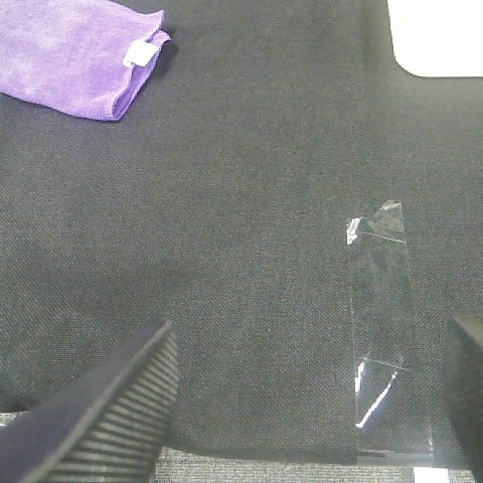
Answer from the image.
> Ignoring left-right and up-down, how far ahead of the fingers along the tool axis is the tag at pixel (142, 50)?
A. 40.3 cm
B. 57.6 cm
A.
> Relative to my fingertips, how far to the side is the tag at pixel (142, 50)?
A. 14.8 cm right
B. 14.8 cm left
B.
